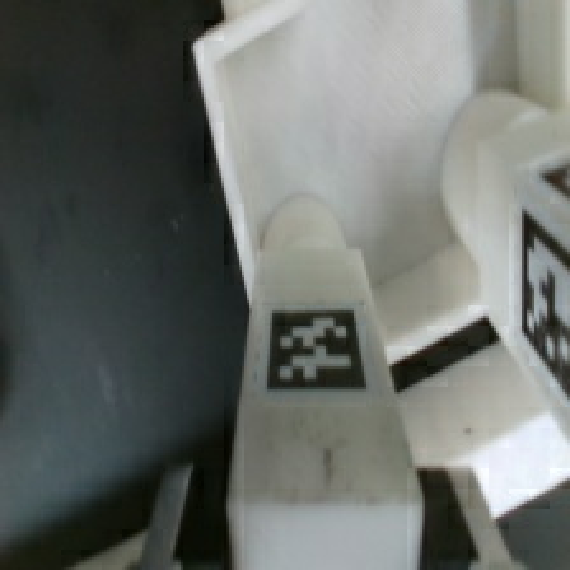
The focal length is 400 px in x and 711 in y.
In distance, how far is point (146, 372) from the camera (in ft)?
0.519

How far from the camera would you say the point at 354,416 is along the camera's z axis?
72 mm

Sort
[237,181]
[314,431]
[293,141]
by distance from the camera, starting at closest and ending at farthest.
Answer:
[314,431] → [237,181] → [293,141]

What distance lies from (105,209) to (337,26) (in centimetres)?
8.8

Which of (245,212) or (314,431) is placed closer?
(314,431)

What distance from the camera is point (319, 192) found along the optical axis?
0.475ft

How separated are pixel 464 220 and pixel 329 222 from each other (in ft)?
0.146

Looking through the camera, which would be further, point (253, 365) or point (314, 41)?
point (314, 41)

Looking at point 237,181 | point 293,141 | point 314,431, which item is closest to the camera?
point 314,431

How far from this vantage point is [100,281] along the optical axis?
14.9 cm

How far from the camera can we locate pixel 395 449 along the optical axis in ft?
0.223

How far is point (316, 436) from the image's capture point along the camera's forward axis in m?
0.069

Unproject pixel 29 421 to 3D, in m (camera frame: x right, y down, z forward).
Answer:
(-0.103, 0.032, 0.160)

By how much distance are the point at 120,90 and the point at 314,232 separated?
7.0cm

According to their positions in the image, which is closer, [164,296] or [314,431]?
[314,431]

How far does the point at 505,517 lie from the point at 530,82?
0.111 metres

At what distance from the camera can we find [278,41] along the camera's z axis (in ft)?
0.435

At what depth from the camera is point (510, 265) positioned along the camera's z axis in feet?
0.358

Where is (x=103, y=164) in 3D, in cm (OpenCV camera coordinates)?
(-6.4, -2.3, 13.9)

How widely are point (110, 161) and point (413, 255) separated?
111 millimetres

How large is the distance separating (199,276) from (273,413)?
0.280ft

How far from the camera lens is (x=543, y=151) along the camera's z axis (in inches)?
4.06

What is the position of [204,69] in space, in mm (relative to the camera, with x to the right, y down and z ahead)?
(-23, -32, 108)
